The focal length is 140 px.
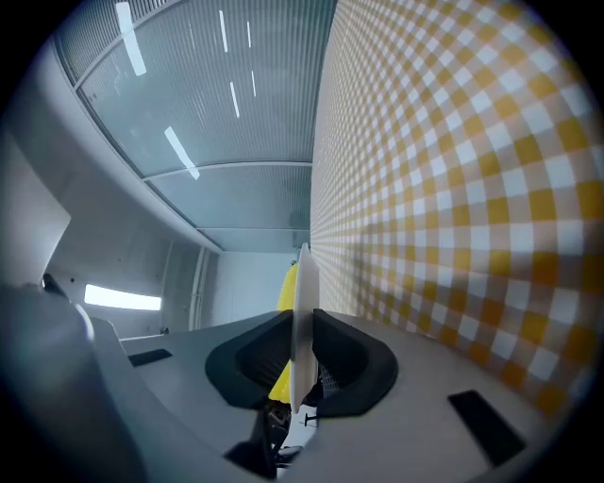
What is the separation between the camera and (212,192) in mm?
1248

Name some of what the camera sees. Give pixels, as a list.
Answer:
- corn [285,288]

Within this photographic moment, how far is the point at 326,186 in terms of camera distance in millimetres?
394

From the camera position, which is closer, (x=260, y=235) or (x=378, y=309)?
(x=378, y=309)

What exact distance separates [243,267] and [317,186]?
282.3cm

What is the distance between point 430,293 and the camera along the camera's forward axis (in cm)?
6.6

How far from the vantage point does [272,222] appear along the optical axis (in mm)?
1800

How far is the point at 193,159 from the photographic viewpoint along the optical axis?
87.0 centimetres

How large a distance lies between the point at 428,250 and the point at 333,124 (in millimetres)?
364

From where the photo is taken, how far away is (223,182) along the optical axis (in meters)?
1.133

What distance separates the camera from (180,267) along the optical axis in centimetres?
240.3

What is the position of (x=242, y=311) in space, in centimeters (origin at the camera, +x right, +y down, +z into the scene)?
(-126.3, 145.3, 260.7)

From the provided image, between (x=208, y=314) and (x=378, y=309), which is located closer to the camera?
(x=378, y=309)

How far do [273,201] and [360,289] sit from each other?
1.393m

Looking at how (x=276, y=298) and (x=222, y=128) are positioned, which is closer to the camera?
(x=222, y=128)

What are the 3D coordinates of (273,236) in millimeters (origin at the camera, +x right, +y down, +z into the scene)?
(-482, -68, 2203)

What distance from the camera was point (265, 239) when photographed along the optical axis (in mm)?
2312

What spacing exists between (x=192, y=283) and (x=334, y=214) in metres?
3.560
